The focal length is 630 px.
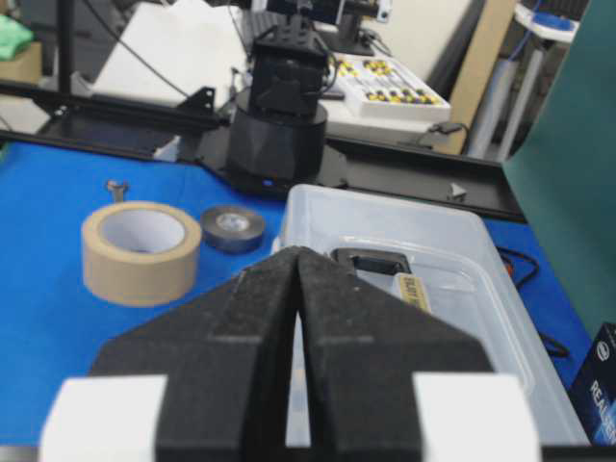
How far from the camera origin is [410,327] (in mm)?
93

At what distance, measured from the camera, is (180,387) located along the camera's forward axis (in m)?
0.077

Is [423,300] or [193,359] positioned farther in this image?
[423,300]

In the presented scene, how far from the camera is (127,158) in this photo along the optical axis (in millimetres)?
809

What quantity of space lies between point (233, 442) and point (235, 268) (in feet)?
1.897

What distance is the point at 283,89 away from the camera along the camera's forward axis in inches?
28.26

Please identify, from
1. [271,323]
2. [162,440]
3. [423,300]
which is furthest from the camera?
[423,300]

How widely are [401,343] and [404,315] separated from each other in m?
0.015

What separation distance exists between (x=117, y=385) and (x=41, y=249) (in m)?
0.588

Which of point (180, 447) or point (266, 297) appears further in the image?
point (266, 297)

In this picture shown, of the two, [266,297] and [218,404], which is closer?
[218,404]

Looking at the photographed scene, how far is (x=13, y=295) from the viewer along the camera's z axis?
21.67 inches

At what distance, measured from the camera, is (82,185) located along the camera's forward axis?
734 mm

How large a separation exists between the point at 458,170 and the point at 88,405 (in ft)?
3.069

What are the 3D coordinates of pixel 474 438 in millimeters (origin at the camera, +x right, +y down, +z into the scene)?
(19, 22, 69)

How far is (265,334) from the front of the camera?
0.288 ft

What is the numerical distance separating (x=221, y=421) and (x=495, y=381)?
0.033 m

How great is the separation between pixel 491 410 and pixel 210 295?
0.057 metres

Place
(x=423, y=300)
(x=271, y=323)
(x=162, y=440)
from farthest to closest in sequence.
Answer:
(x=423, y=300) → (x=271, y=323) → (x=162, y=440)

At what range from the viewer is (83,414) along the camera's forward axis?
7.0 cm

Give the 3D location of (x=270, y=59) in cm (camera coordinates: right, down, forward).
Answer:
(-3.7, -20.2, 69.7)

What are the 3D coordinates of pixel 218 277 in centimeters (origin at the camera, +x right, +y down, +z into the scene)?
(-8.5, 3.8, 62.5)

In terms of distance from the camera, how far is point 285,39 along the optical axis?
690 mm
